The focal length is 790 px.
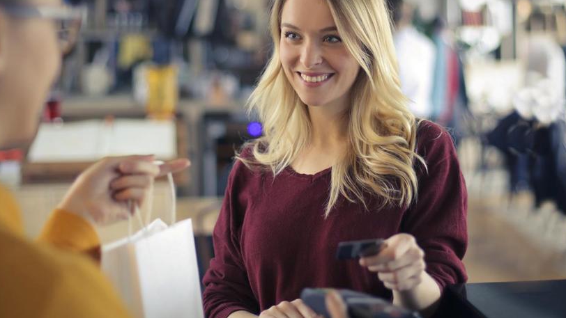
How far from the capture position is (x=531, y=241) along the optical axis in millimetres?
6409

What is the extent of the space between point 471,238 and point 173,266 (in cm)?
568

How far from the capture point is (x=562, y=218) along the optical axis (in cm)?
707

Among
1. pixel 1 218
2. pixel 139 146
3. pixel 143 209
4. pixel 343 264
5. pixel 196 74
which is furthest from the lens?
pixel 196 74

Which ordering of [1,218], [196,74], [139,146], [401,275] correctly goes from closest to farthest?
[1,218] < [401,275] < [139,146] < [196,74]

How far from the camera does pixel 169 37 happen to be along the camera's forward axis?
628 cm

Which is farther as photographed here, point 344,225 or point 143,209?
point 143,209

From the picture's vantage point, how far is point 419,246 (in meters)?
1.61

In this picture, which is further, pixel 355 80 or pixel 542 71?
pixel 542 71

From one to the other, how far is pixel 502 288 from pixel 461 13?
1406 centimetres

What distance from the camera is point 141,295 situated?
1.05 metres

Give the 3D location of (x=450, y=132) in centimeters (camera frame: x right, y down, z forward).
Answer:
(44, -7, 211)

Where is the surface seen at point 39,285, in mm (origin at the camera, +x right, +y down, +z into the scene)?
(-213, 111, 693)

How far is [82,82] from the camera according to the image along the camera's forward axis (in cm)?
759

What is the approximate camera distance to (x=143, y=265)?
3.53 feet

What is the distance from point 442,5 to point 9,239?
14.7 meters

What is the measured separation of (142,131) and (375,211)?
8.95 ft

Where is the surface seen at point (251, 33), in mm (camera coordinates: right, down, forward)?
(-386, -1561, 9848)

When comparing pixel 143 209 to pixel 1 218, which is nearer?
pixel 1 218

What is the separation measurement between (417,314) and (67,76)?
717 cm

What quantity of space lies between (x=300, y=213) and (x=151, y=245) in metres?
0.65

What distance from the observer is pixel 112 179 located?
3.65ft

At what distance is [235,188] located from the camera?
187 cm
